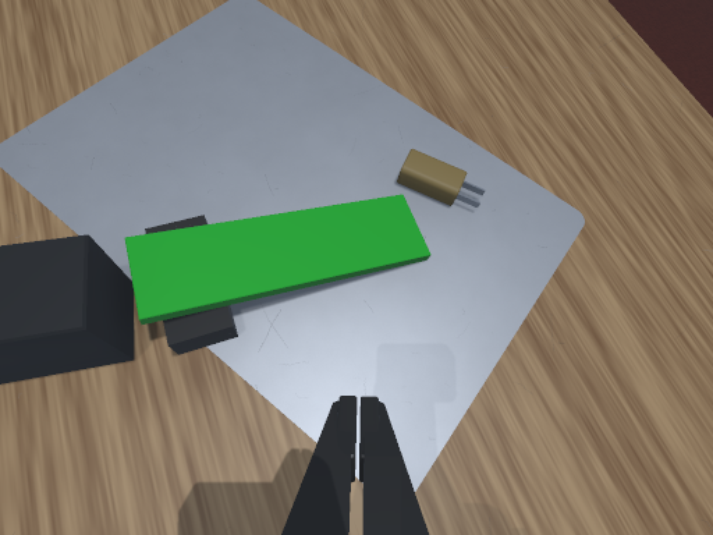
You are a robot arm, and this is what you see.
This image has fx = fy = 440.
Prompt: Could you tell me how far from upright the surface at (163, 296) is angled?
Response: 81 deg

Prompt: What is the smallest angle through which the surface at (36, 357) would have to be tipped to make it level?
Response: 90 deg

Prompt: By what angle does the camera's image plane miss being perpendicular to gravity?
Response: 25 deg

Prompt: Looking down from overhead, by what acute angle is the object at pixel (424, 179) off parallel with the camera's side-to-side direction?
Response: 24 deg

